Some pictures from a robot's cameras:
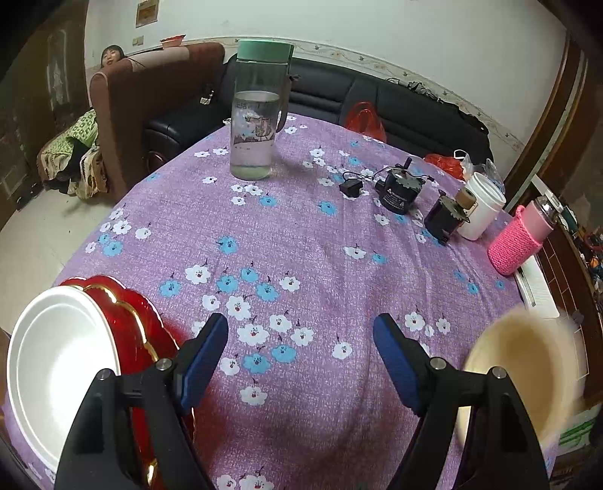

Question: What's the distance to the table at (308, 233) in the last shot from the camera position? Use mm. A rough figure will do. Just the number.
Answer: 289

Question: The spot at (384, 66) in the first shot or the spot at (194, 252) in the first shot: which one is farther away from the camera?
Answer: spot at (384, 66) in the first shot

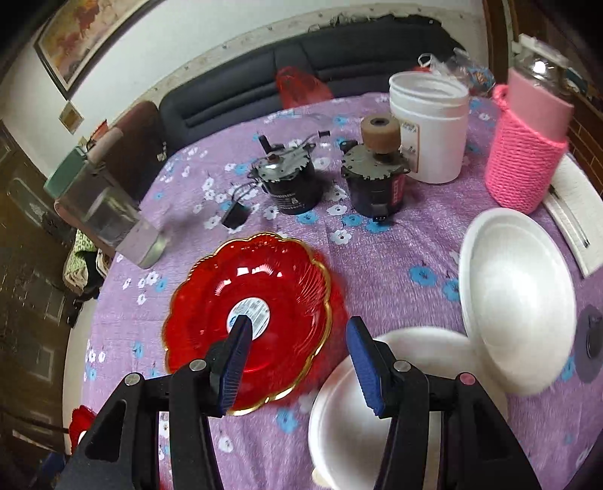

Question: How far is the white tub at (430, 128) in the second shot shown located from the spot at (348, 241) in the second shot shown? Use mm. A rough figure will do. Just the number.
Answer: 135

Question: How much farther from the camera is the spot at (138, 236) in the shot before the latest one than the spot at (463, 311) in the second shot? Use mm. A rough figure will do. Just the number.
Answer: 131

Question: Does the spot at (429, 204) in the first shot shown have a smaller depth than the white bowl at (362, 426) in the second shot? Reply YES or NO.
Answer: NO

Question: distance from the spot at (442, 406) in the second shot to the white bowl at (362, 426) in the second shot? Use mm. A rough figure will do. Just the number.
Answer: 103

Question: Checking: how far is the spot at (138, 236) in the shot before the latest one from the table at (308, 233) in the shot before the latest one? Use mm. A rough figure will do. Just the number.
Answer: 215

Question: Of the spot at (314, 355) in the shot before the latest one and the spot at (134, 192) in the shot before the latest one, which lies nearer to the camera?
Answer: spot at (314, 355) in the shot before the latest one

